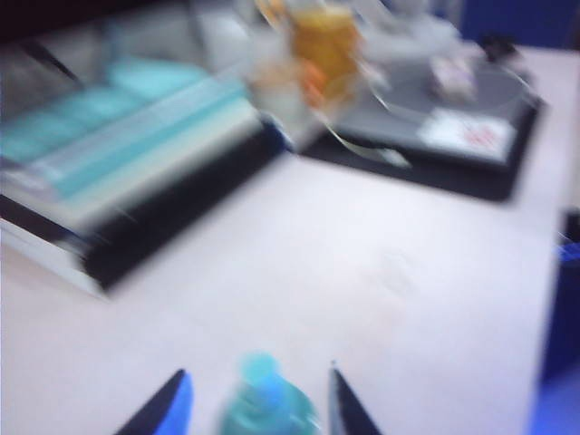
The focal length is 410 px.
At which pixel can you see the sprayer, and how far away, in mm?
(265, 406), 159 mm

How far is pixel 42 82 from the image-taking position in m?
0.471

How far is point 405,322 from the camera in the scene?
0.308 metres

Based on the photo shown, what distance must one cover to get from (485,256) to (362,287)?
0.376ft

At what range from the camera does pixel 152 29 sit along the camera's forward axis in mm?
642

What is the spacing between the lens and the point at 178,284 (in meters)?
0.352

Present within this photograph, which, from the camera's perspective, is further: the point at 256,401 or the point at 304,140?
the point at 304,140

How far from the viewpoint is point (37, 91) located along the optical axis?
456 mm

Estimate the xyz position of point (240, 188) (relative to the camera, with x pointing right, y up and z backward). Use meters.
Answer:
(-0.064, 0.034, -0.459)

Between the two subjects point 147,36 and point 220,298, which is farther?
point 147,36

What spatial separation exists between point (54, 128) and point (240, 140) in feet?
0.591

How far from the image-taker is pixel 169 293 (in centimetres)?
34.4

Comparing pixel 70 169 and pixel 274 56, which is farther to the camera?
pixel 274 56

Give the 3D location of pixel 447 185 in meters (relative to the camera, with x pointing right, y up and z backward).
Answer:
(0.160, 0.036, -0.441)

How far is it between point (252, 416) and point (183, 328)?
0.168 meters

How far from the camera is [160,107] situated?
415mm

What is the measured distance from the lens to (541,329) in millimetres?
297

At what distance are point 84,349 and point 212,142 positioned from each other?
0.233 meters
